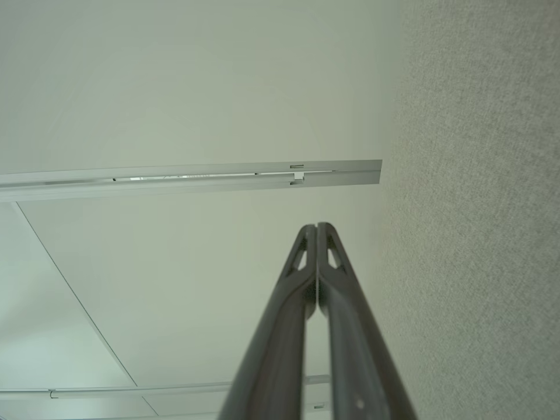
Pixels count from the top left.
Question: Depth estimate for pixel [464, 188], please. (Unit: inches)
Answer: approx. 7.7 inches

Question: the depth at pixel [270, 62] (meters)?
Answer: approx. 0.610 meters

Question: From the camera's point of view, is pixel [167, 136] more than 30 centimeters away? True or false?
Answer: true

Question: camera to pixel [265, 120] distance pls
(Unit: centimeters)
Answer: approx. 67.9 centimeters

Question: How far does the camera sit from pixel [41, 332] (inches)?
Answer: approx. 40.3 inches

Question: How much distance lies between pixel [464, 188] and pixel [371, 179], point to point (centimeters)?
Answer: approx. 56.9 centimeters

